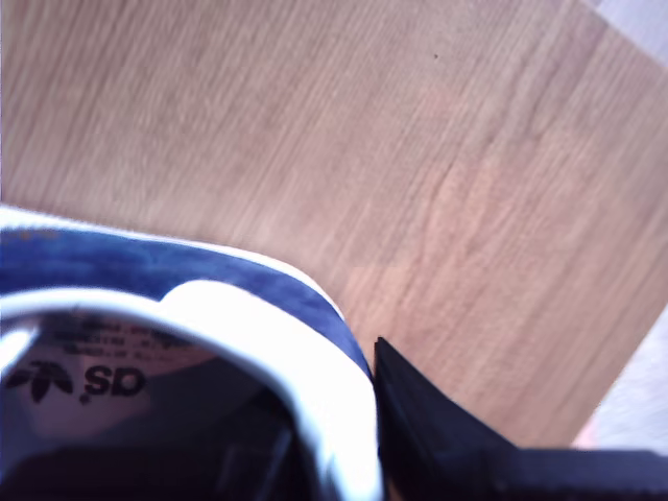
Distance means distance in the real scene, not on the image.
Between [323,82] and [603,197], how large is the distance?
4.67 inches

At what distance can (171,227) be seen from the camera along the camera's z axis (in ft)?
0.540

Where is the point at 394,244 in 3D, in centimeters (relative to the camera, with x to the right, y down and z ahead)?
(2.0, -0.2, 17.9)

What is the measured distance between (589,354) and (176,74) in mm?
194

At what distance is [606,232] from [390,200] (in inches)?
3.56

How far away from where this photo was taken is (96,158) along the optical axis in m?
0.157

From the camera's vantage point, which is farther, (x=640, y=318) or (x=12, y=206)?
(x=640, y=318)

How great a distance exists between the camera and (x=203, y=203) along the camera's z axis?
16.5 centimetres

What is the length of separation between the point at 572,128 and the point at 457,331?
0.292 feet

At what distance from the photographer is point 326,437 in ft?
0.270

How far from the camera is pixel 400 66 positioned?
0.167m

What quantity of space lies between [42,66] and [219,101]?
5.5cm

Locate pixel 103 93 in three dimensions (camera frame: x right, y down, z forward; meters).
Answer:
(-0.076, -0.051, 0.154)

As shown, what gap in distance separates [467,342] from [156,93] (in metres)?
0.147

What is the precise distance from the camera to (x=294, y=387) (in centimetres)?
8.7

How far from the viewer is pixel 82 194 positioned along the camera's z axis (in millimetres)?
158

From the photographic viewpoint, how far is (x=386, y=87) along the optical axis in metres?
0.167

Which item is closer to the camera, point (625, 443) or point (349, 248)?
point (349, 248)

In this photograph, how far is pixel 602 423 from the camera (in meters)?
0.211

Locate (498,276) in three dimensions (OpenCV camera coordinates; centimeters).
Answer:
(6.2, 1.0, 18.8)

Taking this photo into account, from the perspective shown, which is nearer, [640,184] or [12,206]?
[12,206]
